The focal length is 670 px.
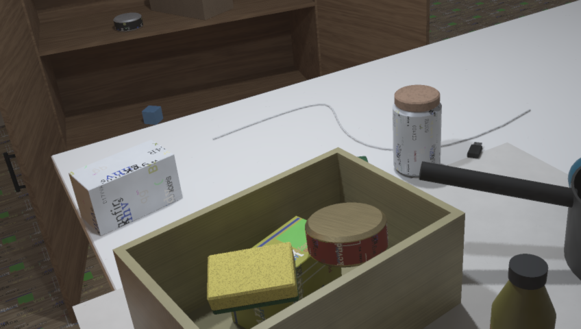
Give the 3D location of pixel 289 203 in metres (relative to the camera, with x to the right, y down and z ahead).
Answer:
(-0.001, 0.046, 0.797)

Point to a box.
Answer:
(126, 186)

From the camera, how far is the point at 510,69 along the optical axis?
128.6cm

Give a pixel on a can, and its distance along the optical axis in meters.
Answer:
(346,234), 0.663 meters

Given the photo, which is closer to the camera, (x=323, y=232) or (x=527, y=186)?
(x=323, y=232)

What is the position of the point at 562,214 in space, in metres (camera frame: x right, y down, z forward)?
(0.351, 0.064, 0.867)

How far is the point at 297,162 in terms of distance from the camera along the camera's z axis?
3.441 ft

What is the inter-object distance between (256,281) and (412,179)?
1.301ft

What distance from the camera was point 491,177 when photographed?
29.69 inches

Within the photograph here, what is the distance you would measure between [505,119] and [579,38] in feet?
1.37

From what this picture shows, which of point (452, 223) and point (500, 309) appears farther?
point (452, 223)

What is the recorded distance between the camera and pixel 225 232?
0.75m

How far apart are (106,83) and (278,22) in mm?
647

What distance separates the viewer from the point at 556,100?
1.16 metres

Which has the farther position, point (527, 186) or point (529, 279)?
point (527, 186)

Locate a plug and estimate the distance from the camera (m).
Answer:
(475, 150), 1.012 m

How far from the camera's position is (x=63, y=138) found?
2.06 metres

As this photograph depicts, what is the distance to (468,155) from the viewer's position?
101.0cm

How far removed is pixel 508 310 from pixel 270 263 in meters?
0.23

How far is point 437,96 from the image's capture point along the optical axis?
92.8cm
